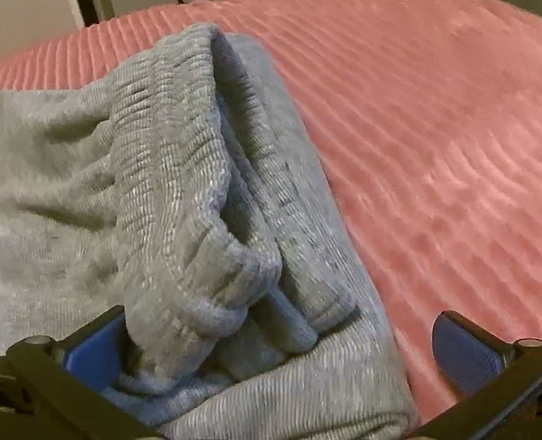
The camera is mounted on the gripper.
* **depth to pixel 418,218:** 20.4 cm
* **straight-line distance pixel 379,54 to pixel 142,127:** 21.5 cm
* **estimated 3D distance, pixel 401,1 to pixel 166,28:** 24.4 cm
* **deeper of pixel 379,54 and pixel 2,143:** Pixel 379,54
* **pixel 142,127 camera distance:** 18.5 cm
* **pixel 497,388 observed depth:** 7.1 cm
